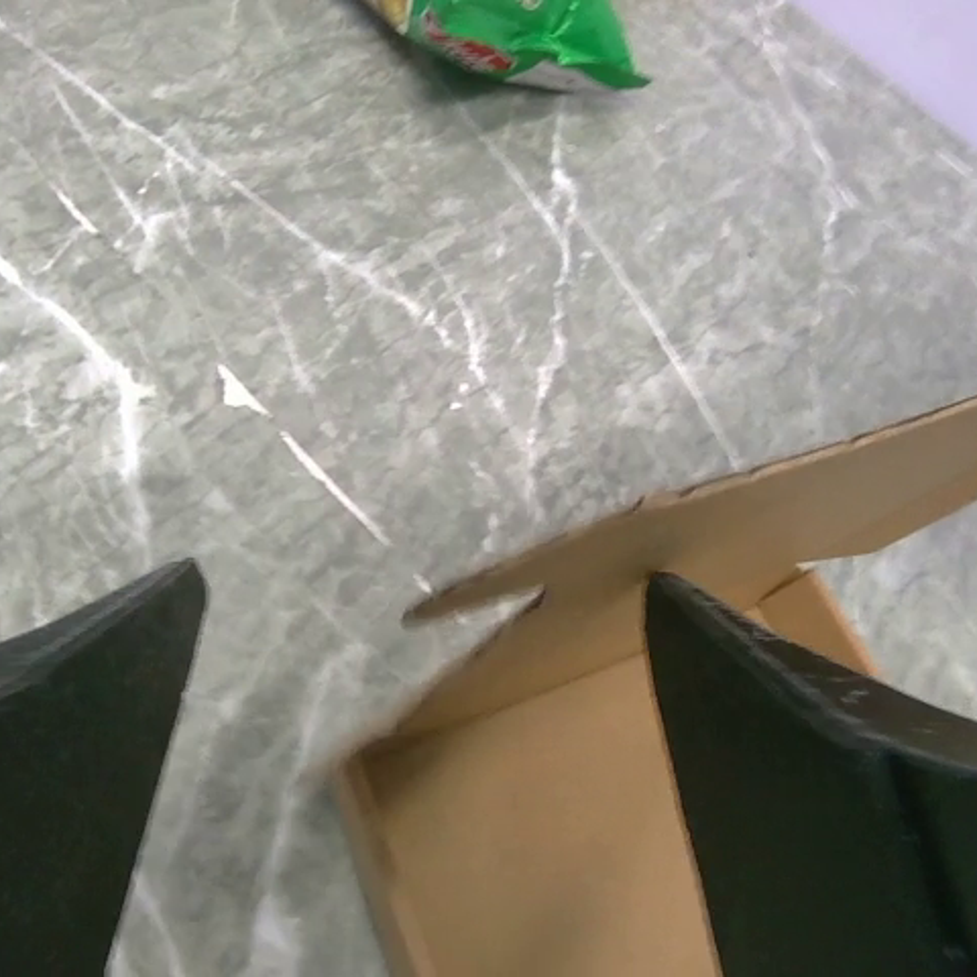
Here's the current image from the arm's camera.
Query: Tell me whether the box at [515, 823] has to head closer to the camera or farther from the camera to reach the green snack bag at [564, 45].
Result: Farther.
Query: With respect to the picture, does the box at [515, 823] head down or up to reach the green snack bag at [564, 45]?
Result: Up.
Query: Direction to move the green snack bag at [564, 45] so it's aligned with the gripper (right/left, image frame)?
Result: Left.
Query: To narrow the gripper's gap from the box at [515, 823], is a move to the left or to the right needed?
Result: Right.
